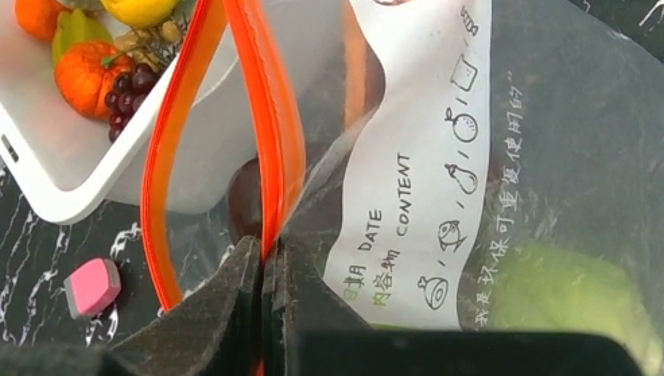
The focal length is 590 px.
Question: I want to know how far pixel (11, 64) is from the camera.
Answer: 0.522 m

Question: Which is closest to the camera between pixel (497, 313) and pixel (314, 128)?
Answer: pixel (314, 128)

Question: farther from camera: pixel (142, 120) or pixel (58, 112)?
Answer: pixel (58, 112)

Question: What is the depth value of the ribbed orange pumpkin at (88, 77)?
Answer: 0.530 m

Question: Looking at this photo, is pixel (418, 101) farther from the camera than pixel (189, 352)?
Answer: yep

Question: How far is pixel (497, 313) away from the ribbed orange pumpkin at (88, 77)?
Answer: 0.472 m

